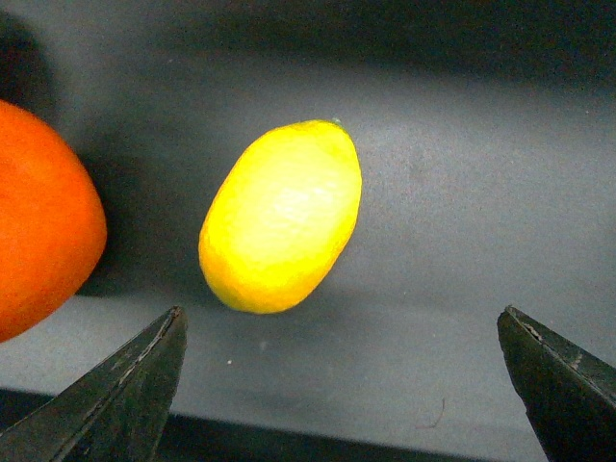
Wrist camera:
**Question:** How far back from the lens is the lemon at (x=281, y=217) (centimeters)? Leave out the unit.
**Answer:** 13.0

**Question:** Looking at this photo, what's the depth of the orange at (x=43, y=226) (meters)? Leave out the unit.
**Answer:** 0.133

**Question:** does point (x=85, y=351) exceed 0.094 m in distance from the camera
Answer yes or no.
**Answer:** yes

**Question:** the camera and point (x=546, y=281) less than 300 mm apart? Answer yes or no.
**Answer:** yes

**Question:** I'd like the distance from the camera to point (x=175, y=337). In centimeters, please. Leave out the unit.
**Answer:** 9.3

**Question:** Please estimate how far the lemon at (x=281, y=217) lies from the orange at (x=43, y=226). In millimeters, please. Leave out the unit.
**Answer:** 84

